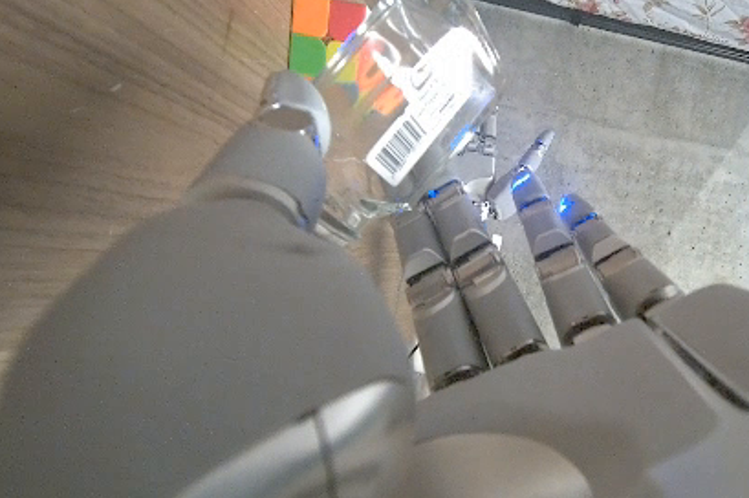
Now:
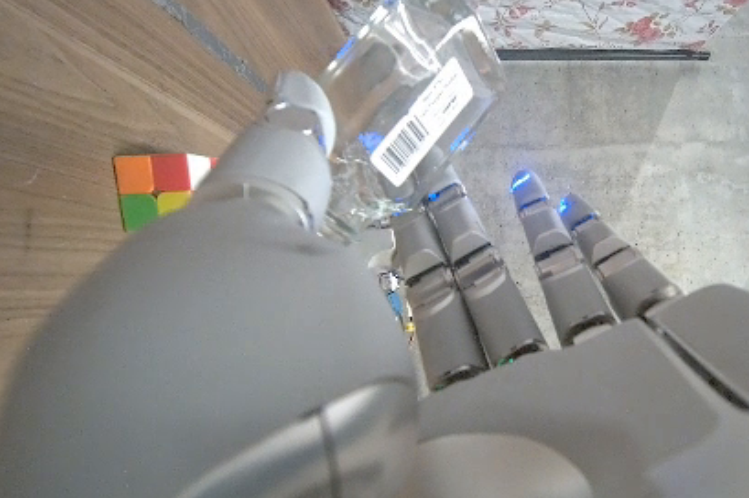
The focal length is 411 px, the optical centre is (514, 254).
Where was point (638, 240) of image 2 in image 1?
[695, 244]
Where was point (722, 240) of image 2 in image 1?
out of view
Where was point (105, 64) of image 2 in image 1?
out of view
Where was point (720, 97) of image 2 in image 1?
out of view
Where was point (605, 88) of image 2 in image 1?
[695, 82]
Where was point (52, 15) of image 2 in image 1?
out of view
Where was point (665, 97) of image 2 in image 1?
out of view
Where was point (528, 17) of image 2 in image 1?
out of view
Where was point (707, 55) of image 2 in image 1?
out of view
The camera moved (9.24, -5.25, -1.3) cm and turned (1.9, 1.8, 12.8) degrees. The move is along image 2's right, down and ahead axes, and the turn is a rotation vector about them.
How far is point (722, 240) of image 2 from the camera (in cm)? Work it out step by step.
Match in image 1: out of view, so can't triangulate
Depth ≈ 107.5 cm
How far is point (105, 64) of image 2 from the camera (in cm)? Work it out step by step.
Match in image 1: out of view, so can't triangulate
Depth ≈ 28.2 cm
